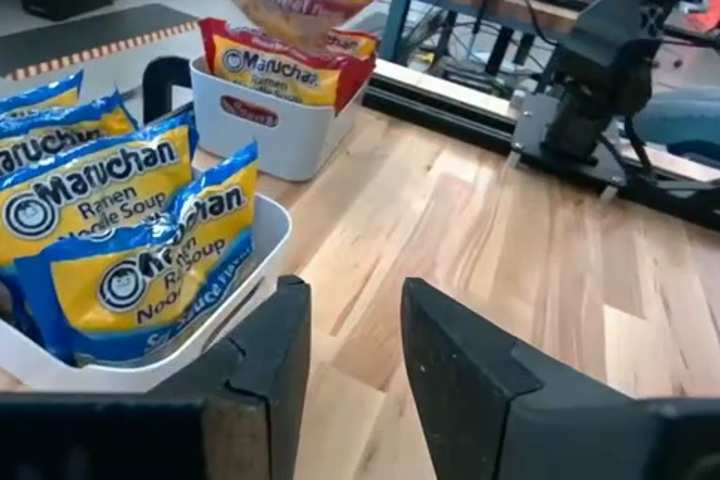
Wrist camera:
The approach-axis offset between the TCP and the red-and-yellow Maruchan noodle packet at <312, 79> is 340 mm.
To aim the arm at the red-and-yellow Maruchan noodle packet at <312, 79>, jog it 16 mm to the left and 23 mm up.
The approach-axis offset between the TCP and the blue Maruchan packet at <124, 291> is 83 mm.
To reach the blue Maruchan packet at <124, 291>, the hand has to go left.
